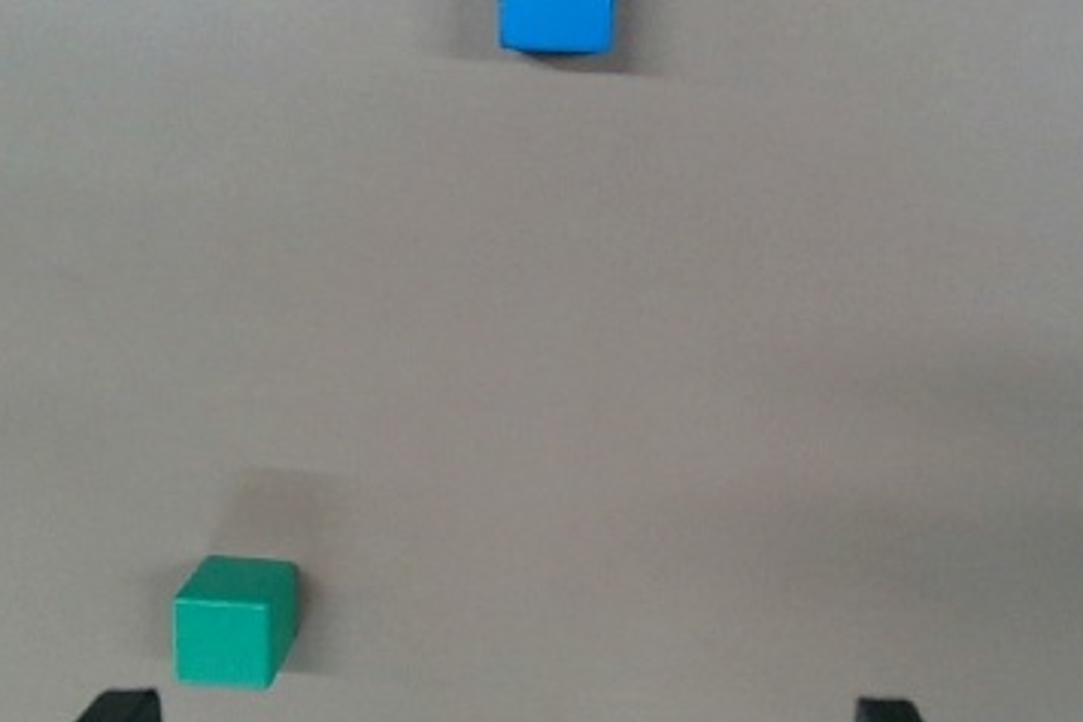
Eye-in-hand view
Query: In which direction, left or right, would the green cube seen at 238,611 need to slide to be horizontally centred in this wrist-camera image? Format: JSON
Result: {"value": "right"}
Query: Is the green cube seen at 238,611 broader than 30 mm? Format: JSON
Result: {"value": true}
